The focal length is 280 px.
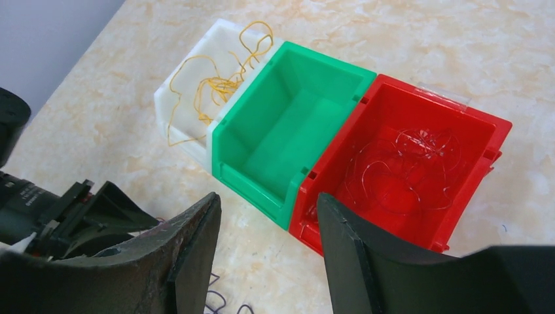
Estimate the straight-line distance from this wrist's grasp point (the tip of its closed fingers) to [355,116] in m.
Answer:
0.15

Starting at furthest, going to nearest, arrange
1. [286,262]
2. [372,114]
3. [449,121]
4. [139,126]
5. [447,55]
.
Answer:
[139,126] > [447,55] > [286,262] > [372,114] > [449,121]

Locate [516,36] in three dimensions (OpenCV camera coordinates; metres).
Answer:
(0.285, -0.145, 0.333)

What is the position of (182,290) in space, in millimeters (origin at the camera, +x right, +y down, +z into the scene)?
(-29, 40, 86)

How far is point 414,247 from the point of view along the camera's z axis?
78 mm

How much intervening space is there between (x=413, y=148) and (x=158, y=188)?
1.128 ft

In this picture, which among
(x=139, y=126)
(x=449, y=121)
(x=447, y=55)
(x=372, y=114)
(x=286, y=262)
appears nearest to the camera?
(x=449, y=121)

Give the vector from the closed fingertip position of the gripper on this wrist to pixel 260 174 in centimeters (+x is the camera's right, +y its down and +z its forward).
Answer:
(-1.8, -0.1, 21.4)

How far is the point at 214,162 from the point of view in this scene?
0.34 meters

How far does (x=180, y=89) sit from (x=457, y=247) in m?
0.37

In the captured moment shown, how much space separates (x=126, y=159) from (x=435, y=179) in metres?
0.44

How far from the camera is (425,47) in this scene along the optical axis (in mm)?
365

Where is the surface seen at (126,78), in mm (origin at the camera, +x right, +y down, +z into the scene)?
(-288, -153, 535)

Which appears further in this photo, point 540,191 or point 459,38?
point 459,38

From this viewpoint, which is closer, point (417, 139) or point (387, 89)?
point (387, 89)

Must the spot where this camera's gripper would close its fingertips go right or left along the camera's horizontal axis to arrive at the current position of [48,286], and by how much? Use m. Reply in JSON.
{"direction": "left", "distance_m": 0.028}

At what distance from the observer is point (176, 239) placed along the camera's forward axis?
0.278 feet

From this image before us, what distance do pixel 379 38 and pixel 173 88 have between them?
293 millimetres

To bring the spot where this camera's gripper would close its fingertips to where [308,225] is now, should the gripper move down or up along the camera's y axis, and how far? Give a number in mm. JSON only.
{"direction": "down", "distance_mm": 44}

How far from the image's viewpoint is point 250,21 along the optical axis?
0.49 m

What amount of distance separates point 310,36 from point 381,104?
200 millimetres

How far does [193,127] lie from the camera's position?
1.362ft

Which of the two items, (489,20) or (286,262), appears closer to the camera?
(286,262)

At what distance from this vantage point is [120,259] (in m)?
0.06

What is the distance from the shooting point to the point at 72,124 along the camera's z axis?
53.4 cm

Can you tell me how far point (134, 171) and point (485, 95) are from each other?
0.48 meters

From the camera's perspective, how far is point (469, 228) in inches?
10.75
